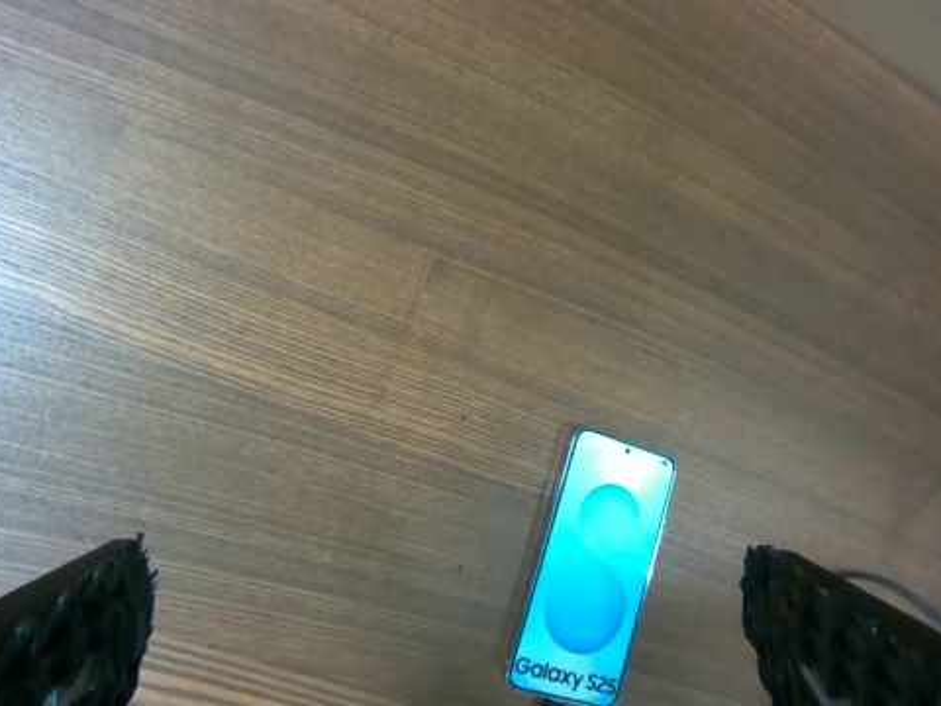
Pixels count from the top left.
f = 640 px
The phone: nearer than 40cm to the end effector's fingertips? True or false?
true

